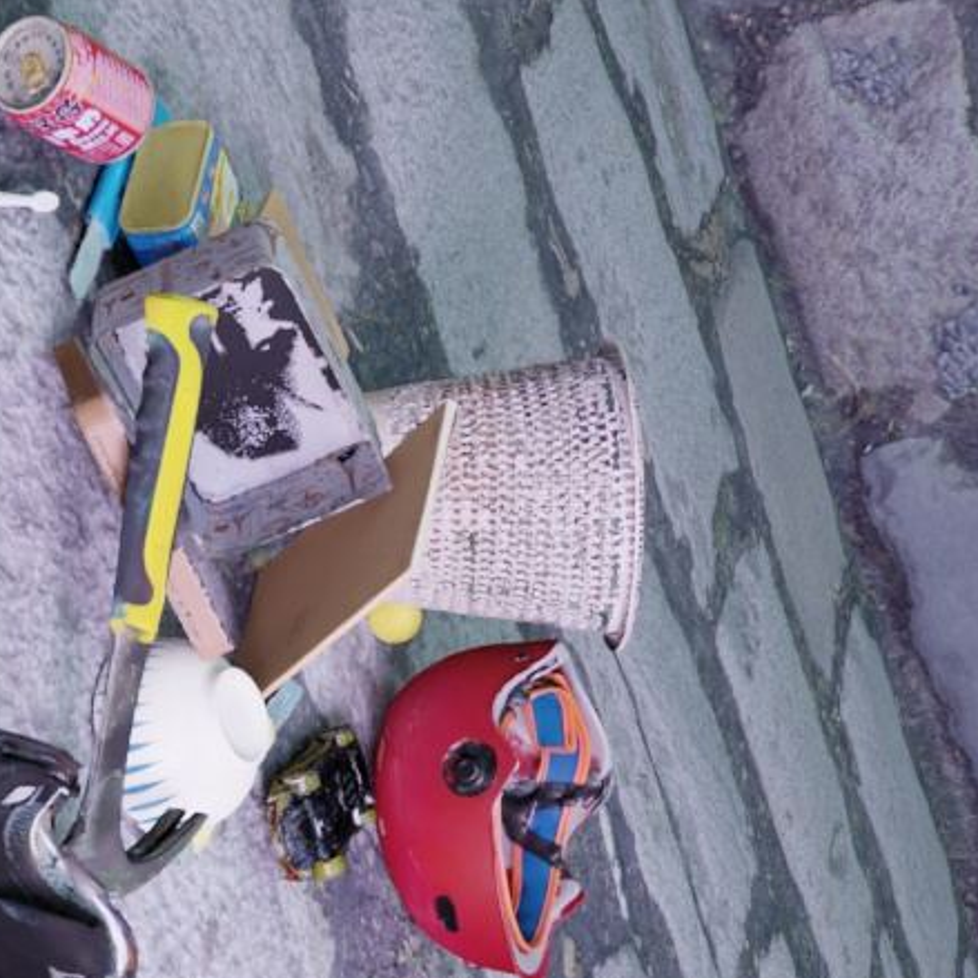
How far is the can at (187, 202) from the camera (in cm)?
132.1
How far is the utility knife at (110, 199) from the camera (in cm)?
130.5
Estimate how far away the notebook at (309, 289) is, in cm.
141.3
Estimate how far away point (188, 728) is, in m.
1.16
